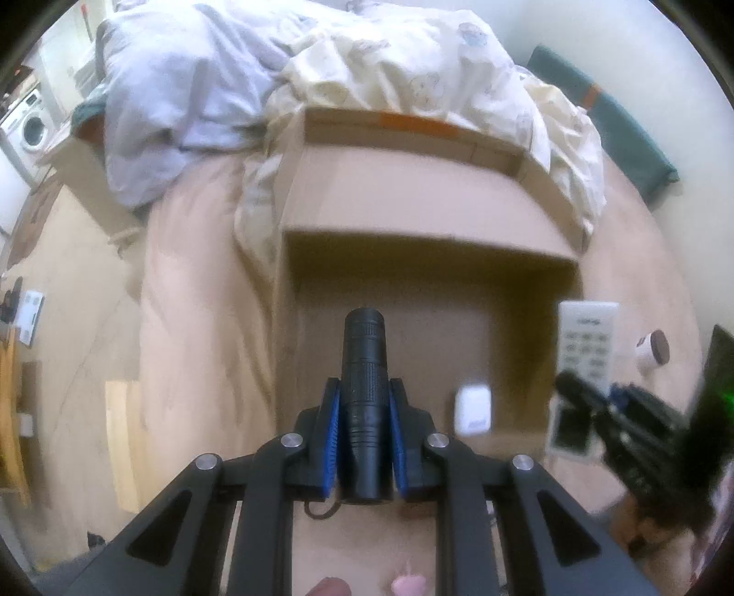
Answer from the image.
### How far should the jaws open to grab the black cylinder?
Approx. 18 millimetres

### How far does the black cylinder lie from the point of view of this shot?
Approx. 86 millimetres

